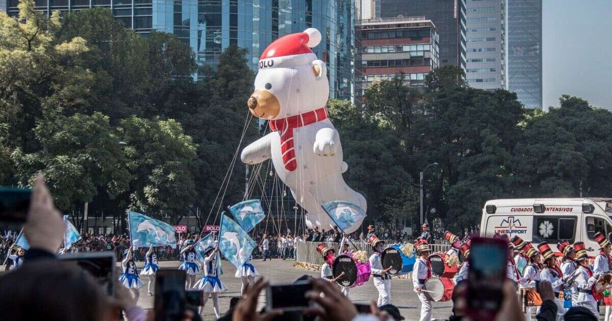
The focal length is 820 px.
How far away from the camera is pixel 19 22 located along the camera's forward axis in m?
38.0

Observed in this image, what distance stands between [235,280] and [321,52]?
46999 mm

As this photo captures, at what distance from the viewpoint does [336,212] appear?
2408cm

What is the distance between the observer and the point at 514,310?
2.34 meters

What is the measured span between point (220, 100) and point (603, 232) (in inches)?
1270

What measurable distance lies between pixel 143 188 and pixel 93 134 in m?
5.84

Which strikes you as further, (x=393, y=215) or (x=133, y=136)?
(x=393, y=215)

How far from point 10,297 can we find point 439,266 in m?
16.4

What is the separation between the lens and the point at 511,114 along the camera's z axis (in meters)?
51.1

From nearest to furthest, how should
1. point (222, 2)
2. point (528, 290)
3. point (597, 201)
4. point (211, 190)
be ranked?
1. point (528, 290)
2. point (597, 201)
3. point (211, 190)
4. point (222, 2)

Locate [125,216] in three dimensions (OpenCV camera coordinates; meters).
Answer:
(-10.72, 3.31, 48.38)

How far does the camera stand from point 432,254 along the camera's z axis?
61.0 feet

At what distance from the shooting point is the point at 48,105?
3847cm

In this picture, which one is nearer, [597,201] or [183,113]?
[597,201]

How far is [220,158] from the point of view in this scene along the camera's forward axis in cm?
4769

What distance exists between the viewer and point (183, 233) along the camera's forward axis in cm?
4138

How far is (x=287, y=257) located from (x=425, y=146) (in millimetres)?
14116

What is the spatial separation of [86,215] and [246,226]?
60.1 feet

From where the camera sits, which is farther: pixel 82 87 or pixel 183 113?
pixel 183 113

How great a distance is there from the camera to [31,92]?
126 ft

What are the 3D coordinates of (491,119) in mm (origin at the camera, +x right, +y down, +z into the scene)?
(11488, -2544, 50562)

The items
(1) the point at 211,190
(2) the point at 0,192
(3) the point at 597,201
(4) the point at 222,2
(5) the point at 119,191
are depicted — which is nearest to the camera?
(2) the point at 0,192

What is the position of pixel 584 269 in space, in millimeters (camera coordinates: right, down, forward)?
(5100, 1992, 14930)
